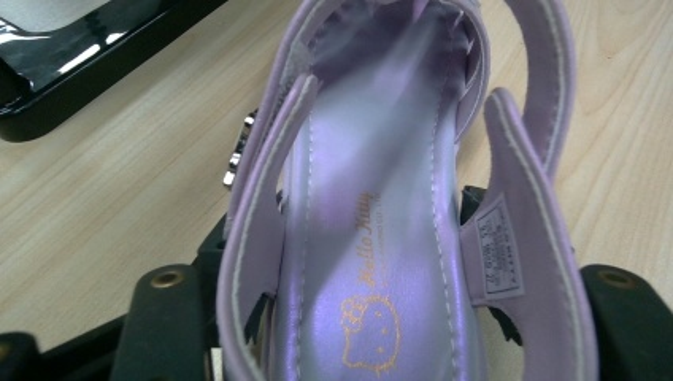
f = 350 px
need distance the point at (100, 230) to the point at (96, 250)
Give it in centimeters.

Around 0.7 centimeters.

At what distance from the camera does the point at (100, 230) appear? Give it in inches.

Around 4.4 inches.

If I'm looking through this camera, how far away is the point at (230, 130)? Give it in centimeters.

Around 13.5 centimeters.

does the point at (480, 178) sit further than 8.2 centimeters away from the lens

Yep.

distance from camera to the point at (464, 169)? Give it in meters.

Around 0.111 meters.

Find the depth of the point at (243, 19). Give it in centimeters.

Around 17.0 centimeters.

